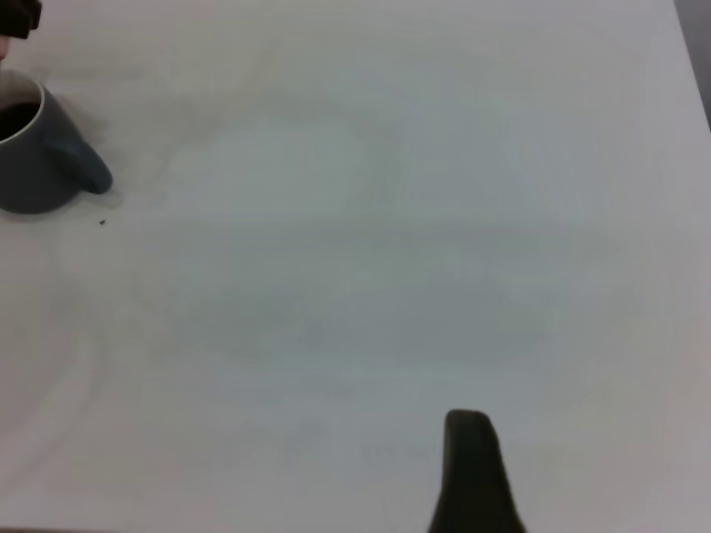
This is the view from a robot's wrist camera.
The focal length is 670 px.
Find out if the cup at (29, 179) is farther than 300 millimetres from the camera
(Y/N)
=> Y.
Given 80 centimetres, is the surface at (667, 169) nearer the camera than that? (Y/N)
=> Y.
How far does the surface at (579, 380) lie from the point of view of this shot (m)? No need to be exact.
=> 0.49 metres or so.
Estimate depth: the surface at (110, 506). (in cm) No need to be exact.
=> Approximately 45 centimetres.
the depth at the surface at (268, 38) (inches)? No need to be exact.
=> Somewhere near 26 inches.
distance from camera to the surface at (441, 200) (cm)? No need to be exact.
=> Around 57 centimetres.
